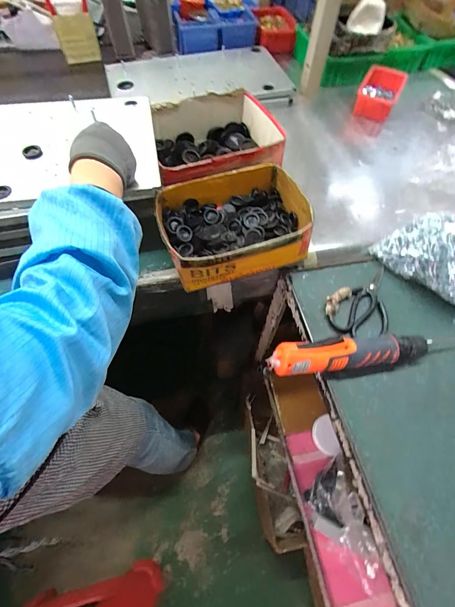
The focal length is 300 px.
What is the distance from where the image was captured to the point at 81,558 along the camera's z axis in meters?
0.91

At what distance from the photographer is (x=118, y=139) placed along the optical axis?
42.4cm

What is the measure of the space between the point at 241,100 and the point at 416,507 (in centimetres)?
76.6

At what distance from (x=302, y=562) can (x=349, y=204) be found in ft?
3.33

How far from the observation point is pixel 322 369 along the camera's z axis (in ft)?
1.40

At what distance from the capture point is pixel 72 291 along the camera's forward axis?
0.846ft

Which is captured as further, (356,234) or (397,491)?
(356,234)

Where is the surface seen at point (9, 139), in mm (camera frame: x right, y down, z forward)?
(-380, -286, 530)

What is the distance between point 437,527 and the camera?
1.191ft

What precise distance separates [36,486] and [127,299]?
0.25 metres

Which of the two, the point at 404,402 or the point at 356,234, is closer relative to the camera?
the point at 404,402

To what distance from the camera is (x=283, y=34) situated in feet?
3.11

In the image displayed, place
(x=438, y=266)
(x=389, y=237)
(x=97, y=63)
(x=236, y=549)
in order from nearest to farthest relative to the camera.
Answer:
(x=438, y=266) → (x=389, y=237) → (x=97, y=63) → (x=236, y=549)

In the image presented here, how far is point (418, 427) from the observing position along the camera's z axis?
0.43 meters

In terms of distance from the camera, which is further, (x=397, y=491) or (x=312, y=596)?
(x=312, y=596)

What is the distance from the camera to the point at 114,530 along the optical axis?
95.5 centimetres

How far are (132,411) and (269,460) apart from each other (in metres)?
0.54

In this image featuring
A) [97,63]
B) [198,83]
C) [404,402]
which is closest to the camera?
[404,402]

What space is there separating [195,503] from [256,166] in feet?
3.35

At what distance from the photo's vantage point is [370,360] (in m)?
0.43

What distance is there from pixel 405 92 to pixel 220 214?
0.73 m

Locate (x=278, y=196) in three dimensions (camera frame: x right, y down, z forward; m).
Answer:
(0.098, -0.206, 0.586)

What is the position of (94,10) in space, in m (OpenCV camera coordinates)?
(-0.389, -0.857, 0.890)
